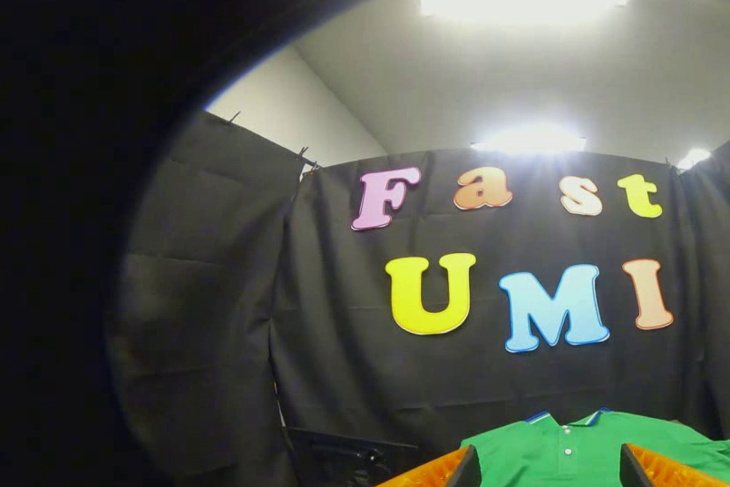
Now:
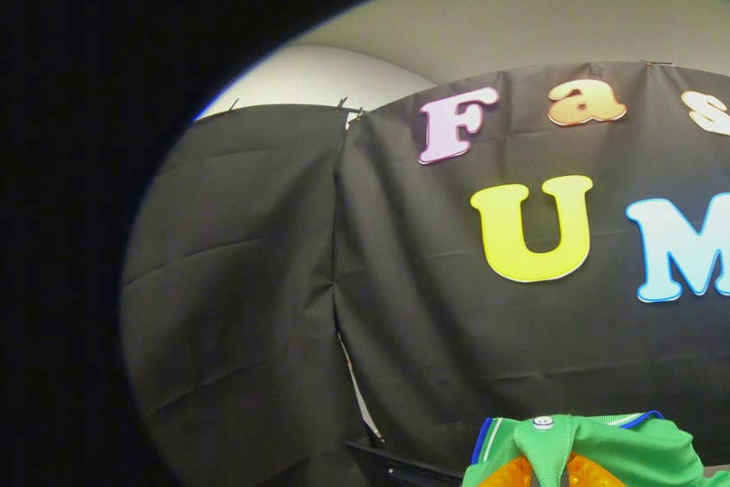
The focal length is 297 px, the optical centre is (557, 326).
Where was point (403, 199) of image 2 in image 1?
[335, 257]
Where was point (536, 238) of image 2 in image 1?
[430, 301]
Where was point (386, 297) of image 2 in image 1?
[313, 335]
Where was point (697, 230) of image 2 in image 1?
[551, 296]
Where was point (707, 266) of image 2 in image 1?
[558, 323]
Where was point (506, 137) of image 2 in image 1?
[419, 216]
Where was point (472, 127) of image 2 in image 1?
[396, 203]
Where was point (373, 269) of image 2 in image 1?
[305, 311]
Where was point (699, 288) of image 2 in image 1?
[552, 340]
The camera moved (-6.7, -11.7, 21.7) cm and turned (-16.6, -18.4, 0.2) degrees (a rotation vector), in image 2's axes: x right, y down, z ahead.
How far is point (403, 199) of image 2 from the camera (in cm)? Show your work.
In image 1: (335, 257)
Lens distortion: too large to triangulate
Depth ≈ 71.0 cm
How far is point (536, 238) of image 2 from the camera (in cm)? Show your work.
In image 1: (430, 301)
Lens distortion: too large to triangulate
Depth ≈ 74.7 cm
